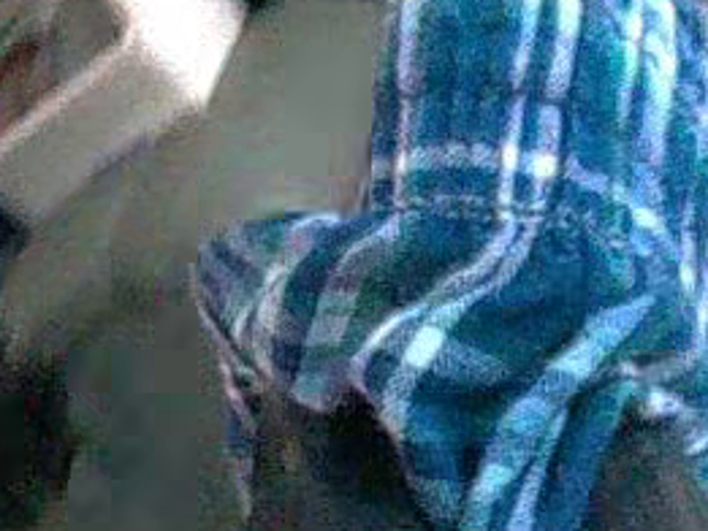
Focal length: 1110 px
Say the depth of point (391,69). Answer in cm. It's 9.1 cm away.
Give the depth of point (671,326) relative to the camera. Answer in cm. Around 7.9 cm.
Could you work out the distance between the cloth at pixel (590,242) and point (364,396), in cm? Roughly 2.0 cm in a straight line.
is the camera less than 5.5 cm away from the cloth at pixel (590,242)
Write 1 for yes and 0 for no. 0
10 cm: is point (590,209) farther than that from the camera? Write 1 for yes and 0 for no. 0
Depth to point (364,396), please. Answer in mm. Its depth is about 73 mm.
